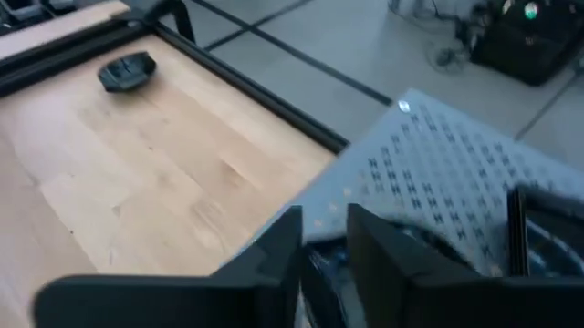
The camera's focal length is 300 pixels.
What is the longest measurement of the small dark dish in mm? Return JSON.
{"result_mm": 88}
